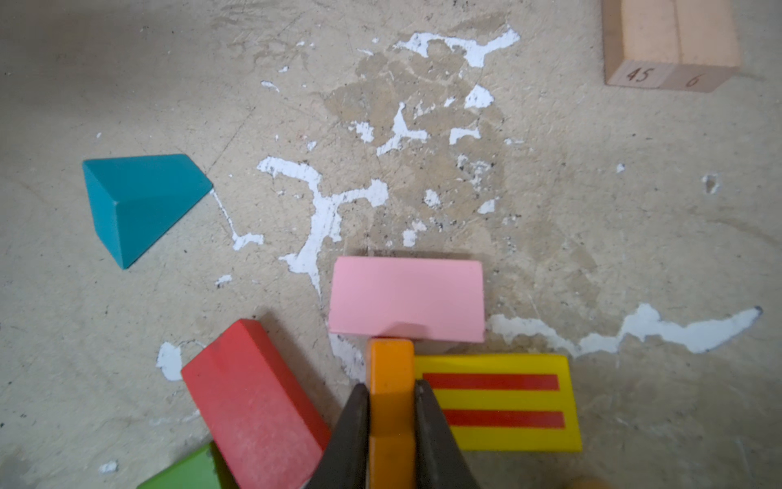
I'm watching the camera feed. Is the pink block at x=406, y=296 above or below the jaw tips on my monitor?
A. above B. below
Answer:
A
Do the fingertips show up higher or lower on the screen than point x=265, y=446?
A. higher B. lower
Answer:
A
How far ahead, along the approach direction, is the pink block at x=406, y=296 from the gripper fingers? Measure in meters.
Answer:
0.023 m
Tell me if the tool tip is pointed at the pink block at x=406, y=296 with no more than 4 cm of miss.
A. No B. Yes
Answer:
B
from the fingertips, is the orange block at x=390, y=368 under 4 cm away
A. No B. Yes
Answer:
B
